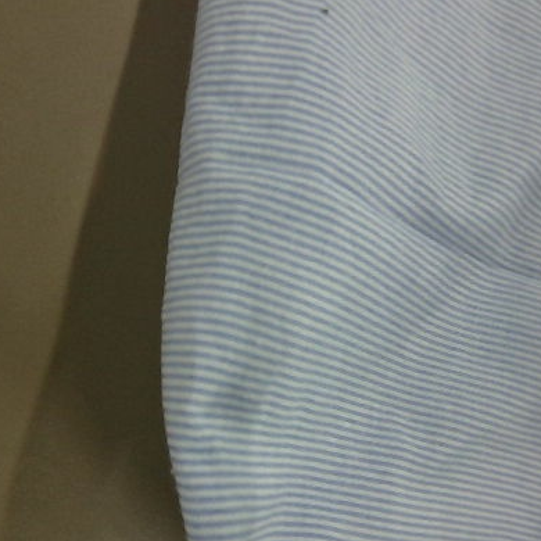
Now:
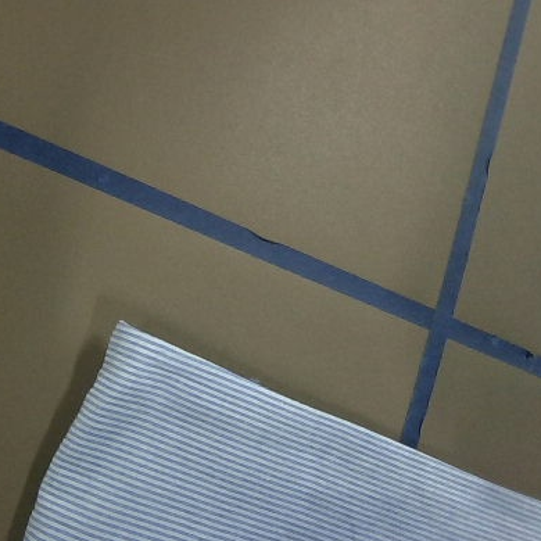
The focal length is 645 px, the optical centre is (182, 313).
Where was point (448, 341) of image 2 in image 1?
out of view
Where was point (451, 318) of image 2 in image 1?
out of view
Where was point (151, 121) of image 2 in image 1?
out of view
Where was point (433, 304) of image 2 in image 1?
out of view
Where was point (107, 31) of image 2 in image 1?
out of view
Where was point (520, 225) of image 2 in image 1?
out of view
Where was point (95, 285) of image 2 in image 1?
out of view
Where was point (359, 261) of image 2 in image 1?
out of view
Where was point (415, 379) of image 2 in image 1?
out of view
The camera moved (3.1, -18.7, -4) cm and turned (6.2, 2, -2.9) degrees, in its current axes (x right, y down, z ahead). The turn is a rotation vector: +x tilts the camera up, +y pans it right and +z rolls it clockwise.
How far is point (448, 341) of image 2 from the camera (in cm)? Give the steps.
Same point in image 1: out of view, so can't triangulate
Estimated depth ≈ 29.3 cm
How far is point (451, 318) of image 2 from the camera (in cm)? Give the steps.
Same point in image 1: out of view, so can't triangulate
Estimated depth ≈ 29.4 cm
